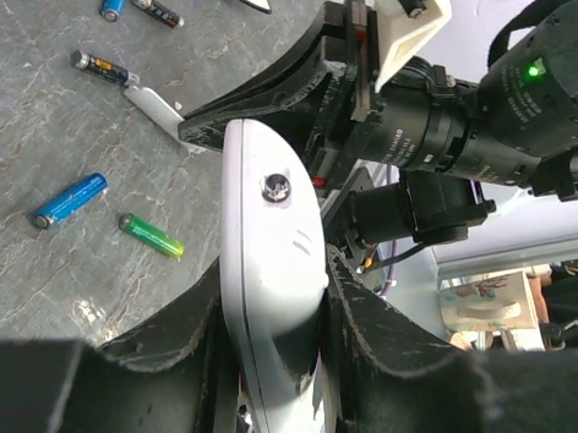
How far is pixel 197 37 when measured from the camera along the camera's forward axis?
376mm

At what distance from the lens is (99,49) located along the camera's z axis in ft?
0.923

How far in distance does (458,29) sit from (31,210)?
666mm

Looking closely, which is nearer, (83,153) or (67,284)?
(67,284)

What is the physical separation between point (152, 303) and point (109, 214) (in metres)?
0.057

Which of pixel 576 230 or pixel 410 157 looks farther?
pixel 576 230

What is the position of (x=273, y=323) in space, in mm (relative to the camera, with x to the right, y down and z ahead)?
(-3, 19, 87)

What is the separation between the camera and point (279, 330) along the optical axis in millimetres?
90

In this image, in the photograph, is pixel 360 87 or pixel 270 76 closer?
pixel 360 87

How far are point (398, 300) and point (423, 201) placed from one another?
21.6 centimetres

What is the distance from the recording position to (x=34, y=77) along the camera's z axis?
0.784ft

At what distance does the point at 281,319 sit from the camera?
0.088 meters

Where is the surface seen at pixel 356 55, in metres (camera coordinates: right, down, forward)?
(0.032, -0.077, 0.226)

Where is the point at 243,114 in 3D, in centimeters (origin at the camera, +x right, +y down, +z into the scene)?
(-2.6, -5.8, 27.1)

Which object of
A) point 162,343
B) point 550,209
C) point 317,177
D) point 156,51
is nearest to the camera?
point 162,343

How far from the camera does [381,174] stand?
2.208 feet

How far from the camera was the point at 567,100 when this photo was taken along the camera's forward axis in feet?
0.641

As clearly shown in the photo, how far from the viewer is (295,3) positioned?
582 mm

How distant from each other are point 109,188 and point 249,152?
19.8 cm

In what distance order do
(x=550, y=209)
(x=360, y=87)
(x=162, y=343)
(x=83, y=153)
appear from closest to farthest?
(x=162, y=343) < (x=360, y=87) < (x=83, y=153) < (x=550, y=209)

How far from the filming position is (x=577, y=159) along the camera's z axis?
27.1 cm

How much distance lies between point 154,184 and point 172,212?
0.070ft

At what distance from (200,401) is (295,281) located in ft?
0.084
